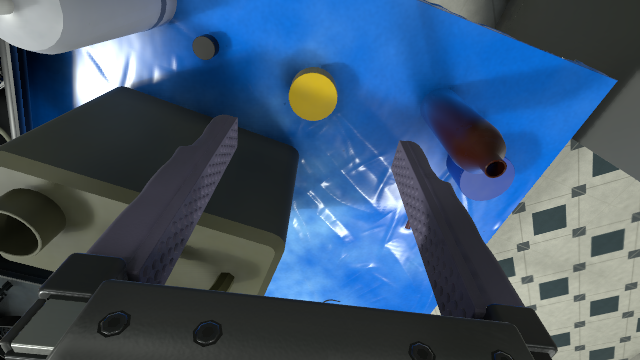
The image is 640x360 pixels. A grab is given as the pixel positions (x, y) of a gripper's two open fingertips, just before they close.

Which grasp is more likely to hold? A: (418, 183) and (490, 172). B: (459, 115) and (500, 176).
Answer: B

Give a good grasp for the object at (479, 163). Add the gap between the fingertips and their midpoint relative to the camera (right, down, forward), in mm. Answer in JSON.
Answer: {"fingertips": [[441, 155], [517, 146]], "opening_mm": 66, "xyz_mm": [143, -26, 291]}

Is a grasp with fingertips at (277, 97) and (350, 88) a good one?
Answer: Yes

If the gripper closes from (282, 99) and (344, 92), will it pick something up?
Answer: Yes

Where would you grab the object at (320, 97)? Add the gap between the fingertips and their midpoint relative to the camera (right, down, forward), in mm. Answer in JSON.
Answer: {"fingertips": [[281, 87], [344, 96]], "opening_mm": 76, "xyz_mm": [-8, -106, 390]}

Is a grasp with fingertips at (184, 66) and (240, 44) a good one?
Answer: No

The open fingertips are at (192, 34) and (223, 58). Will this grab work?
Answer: No

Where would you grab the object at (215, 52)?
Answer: [[195, 64], [221, 26]]

